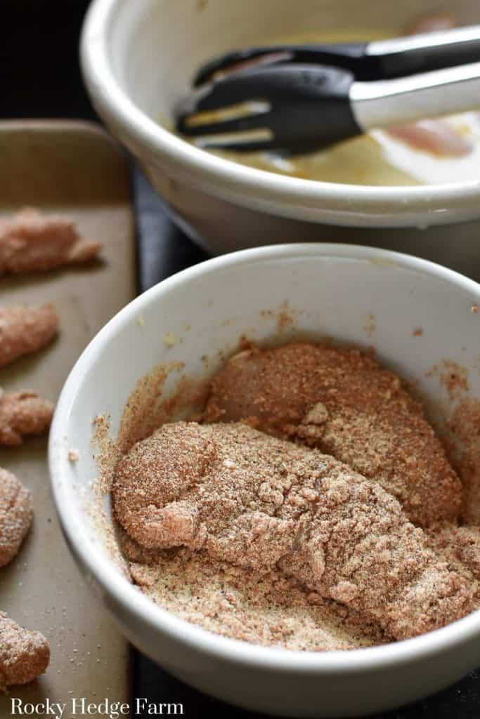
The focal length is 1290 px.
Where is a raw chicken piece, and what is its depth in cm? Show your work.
Pixel: (286, 519)
Edge pixels: (124, 456), (470, 597)
Apparent size = sqrt((470 - 124)^2 + (597 - 456)^2) = 374 px
True size ≈ 11.5 cm
Depth = focal length * true size / apparent size = 1290 * 11.5 / 374 = 39.7 cm
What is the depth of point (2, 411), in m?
0.46
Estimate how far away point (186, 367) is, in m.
0.44
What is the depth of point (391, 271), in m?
0.43
